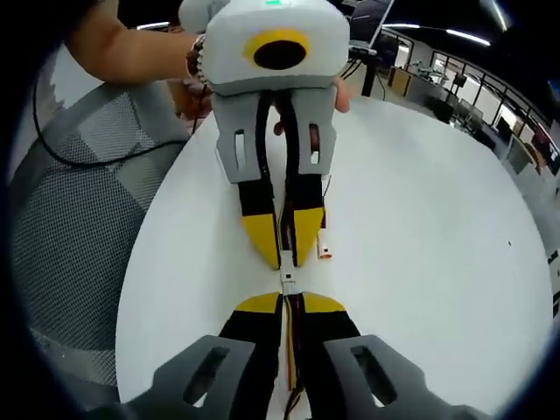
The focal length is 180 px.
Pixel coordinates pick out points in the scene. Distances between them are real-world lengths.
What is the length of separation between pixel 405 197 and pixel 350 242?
109 millimetres

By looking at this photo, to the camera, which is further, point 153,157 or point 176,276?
point 153,157

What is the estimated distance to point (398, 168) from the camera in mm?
231

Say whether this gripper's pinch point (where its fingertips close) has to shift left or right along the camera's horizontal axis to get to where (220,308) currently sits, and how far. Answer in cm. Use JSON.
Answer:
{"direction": "left", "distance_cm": 6.3}

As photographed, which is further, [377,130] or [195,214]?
[377,130]

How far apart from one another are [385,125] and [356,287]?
34.5cm

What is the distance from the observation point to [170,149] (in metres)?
0.241

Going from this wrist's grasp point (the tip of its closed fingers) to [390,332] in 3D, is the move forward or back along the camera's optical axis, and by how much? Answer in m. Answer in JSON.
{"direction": "back", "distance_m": 0.018}

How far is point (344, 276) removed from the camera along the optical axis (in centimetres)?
14.1

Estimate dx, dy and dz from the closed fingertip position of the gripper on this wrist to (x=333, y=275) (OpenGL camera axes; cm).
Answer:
(2.7, 0.5, -1.5)

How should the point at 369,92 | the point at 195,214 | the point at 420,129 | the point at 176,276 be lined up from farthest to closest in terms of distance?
the point at 369,92 → the point at 420,129 → the point at 195,214 → the point at 176,276

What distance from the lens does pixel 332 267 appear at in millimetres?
146

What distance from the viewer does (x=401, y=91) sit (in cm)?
306.9

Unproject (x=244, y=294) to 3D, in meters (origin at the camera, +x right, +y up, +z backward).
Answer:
(-0.032, -0.063, -0.131)

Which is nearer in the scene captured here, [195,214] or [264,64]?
[264,64]

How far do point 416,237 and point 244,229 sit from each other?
17.9 cm

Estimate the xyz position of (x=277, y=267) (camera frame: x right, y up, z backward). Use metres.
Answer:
(-0.007, -0.041, -0.136)

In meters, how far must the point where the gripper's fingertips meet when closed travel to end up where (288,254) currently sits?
0.031

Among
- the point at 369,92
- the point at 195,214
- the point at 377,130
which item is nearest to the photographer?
the point at 195,214

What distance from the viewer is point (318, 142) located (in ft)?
0.379

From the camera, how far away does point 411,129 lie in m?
0.336

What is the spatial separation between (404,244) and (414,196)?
8.2 cm

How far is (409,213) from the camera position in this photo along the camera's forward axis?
0.600 feet

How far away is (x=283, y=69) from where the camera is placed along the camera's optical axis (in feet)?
0.224

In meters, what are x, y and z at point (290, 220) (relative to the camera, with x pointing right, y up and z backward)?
(0.002, -0.005, -0.131)

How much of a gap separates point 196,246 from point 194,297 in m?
0.047

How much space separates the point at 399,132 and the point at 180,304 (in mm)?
448
